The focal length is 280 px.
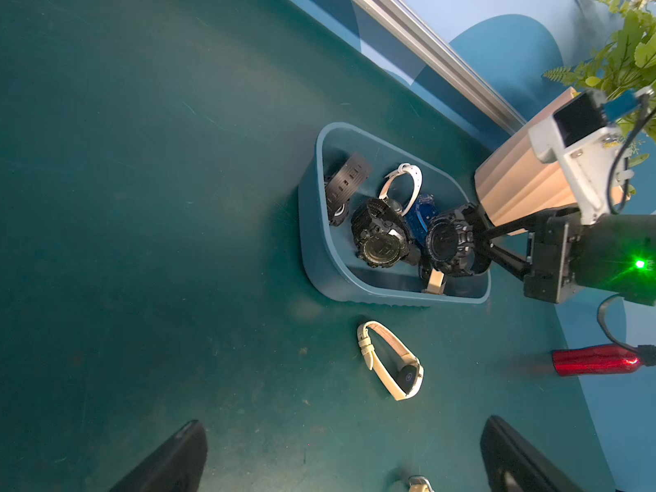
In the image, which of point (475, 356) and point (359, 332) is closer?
point (359, 332)

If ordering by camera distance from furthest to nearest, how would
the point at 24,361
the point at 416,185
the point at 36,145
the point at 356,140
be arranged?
the point at 416,185, the point at 356,140, the point at 36,145, the point at 24,361

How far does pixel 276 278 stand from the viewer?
0.805 feet

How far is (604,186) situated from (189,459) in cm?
28.8

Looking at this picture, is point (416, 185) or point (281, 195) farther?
point (416, 185)

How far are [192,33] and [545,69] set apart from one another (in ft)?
1.977

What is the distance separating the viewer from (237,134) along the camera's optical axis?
0.903 feet

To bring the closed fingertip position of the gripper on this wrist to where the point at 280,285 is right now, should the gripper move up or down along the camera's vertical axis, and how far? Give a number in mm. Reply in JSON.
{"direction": "up", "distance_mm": 20}

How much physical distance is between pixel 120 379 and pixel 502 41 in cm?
67.0

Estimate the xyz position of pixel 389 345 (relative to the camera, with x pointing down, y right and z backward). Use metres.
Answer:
(0.100, 0.066, -0.286)

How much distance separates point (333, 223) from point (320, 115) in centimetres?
14.5

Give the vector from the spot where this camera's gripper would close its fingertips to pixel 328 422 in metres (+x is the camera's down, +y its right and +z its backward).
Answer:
(0.084, -0.005, -0.132)

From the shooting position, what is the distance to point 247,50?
321mm

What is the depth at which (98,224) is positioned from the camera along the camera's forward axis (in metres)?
0.192

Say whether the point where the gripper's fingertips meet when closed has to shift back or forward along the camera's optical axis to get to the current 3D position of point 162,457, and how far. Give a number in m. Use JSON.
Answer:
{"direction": "back", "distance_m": 0.020}

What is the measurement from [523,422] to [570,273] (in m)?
0.287

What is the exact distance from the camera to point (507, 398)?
36.3 centimetres

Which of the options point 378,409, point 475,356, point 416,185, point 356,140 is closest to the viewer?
point 378,409

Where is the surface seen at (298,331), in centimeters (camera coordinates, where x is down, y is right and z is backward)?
(7.1, -2.5, -23.9)

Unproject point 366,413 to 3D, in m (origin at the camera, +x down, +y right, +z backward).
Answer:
(0.146, 0.036, -0.246)

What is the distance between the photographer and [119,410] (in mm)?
166

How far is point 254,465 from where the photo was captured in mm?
189

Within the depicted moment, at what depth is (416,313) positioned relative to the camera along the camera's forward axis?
32.5 cm

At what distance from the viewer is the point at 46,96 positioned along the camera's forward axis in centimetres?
20.3

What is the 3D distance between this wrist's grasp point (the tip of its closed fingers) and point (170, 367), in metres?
0.144

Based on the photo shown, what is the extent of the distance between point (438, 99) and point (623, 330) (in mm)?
568

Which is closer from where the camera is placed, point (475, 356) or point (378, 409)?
point (378, 409)
